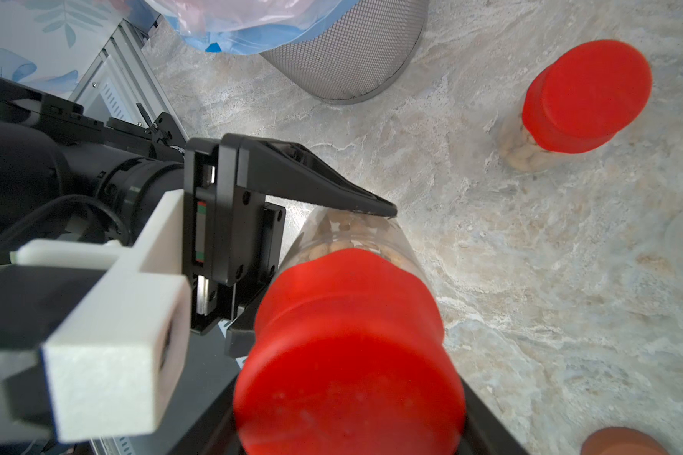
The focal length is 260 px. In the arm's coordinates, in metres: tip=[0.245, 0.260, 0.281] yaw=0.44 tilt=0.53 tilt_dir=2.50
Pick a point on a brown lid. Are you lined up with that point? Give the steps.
Brown lid: pixel (612, 443)
Going straight down, the gripper lands at: (353, 377)
Error right in the image ≈ 0.223 m
Error up in the image ≈ -0.162 m
Image right, in the arm's axes = (cos(yaw), sin(yaw)) = (cos(0.44), sin(0.44)) = (0.905, 0.426)
Image up, in the arm's axes = (-sin(yaw), cos(yaw)) = (-0.426, 0.905)
Move = error right × image right + error up × image up = 0.223 × (0.905, 0.426) + (-0.162) × (-0.426, 0.905) = (0.271, -0.052) m
New position = tip + move = (0.245, 0.260) + (0.271, -0.052) = (0.516, 0.208) m
Distance to move = √(0.271² + (-0.052)²) = 0.276 m
Lined up (within 0.02 m)? 0.276 ≥ 0.02, so no
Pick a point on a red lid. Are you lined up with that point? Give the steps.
Red lid: pixel (587, 96)
Going straight down, the gripper lands at: (353, 377)
Error right in the image ≈ 0.139 m
Error up in the image ≈ 0.142 m
Image right, in the arm's axes = (cos(yaw), sin(yaw)) = (cos(0.44), sin(0.44)) = (0.905, 0.426)
Image up, in the arm's axes = (-sin(yaw), cos(yaw)) = (-0.426, 0.905)
Move = error right × image right + error up × image up = 0.139 × (0.905, 0.426) + 0.142 × (-0.426, 0.905) = (0.065, 0.188) m
New position = tip + move = (0.245, 0.260) + (0.065, 0.188) = (0.310, 0.448) m
Distance to move = √(0.065² + 0.188²) = 0.199 m
Lined up (within 0.02 m)? 0.199 ≥ 0.02, so no
